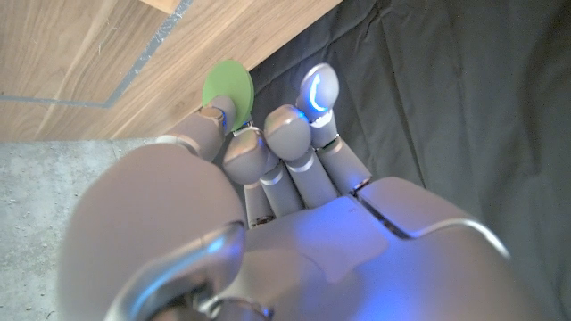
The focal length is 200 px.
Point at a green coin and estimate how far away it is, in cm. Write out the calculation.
Position in the image: (228, 79)
Opposite edges: (209, 73), (251, 109)
Size in the image = √((251 - 209)² + (109 - 73)²) = 55 px
Real size ≈ 3.3 cm
Distance = focal length · real size / size in the image = 200 · 3.3 / 55 = 12.0 cm
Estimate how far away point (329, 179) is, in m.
0.101
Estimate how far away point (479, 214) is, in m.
0.444
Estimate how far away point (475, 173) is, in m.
0.434
